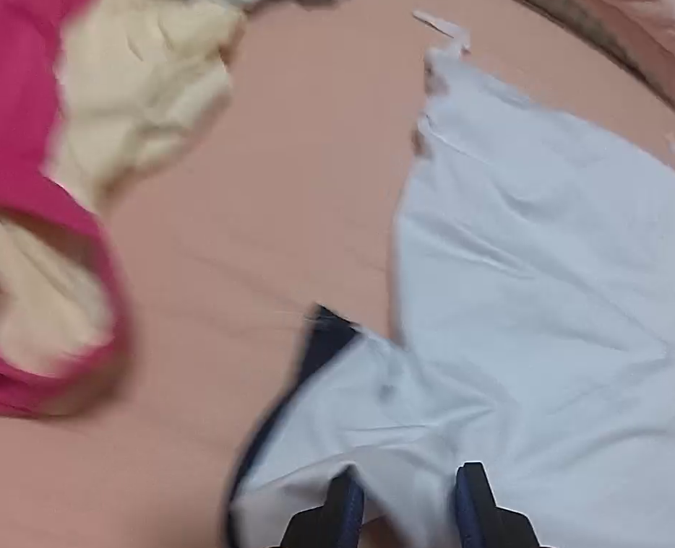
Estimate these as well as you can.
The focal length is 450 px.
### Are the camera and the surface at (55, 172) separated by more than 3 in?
yes

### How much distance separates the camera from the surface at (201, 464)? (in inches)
roughly 5.8 in

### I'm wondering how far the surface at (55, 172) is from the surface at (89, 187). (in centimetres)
roughly 1.8 cm

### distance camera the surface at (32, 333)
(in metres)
roughly 0.137 m

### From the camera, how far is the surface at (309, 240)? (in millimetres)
roughly 211 mm

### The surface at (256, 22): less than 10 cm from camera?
no

